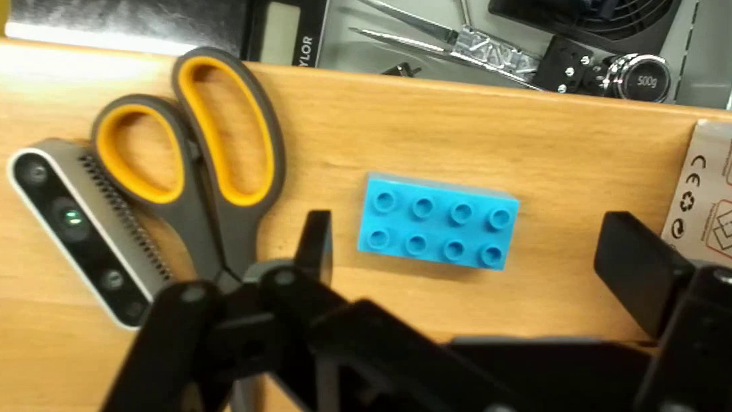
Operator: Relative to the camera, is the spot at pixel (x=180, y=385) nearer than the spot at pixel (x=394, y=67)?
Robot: Yep.
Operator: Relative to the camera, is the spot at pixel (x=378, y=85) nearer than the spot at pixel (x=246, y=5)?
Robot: Yep.
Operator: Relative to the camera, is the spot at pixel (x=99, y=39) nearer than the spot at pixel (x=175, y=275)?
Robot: Nope.
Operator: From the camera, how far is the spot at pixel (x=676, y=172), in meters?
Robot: 0.219
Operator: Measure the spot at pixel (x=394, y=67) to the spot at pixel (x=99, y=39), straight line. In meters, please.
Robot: 0.211
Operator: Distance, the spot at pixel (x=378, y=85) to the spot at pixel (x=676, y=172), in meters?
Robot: 0.141
